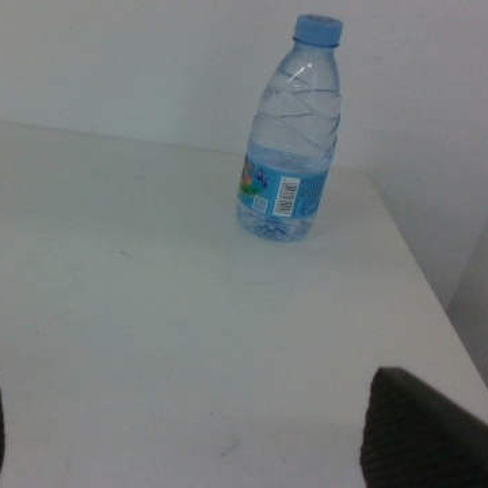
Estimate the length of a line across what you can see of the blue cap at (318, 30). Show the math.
True size ≈ 3.0 cm
Opposite edges: (296, 26), (340, 35)
Size in the image = √((340 - 296)² + (35 - 26)²) = 45 px
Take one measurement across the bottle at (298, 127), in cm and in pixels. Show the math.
True size ≈ 6.1 cm
Opposite edges: (255, 117), (335, 137)
Size in the image = √((335 - 255)² + (137 - 117)²) = 82 px
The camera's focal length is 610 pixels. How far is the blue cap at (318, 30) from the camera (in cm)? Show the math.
Distance from the camera = focal length × true size / size in the image = 610 × 3.0 / 45 = 40.7 cm
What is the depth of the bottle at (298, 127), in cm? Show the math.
Distance from the camera = focal length × true size / size in the image = 610 × 6.1 / 82 = 45.4 cm
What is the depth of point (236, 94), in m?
0.607
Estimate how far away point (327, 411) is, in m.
0.335
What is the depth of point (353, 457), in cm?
30.7
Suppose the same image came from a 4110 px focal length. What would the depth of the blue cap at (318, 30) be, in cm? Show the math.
Distance from the camera = focal length × true size / size in the image = 4110 × 3.0 / 45 = 274.0 cm
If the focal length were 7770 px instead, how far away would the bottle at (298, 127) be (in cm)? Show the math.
Distance from the camera = focal length × true size / size in the image = 7770 × 6.1 / 82 = 578.0 cm
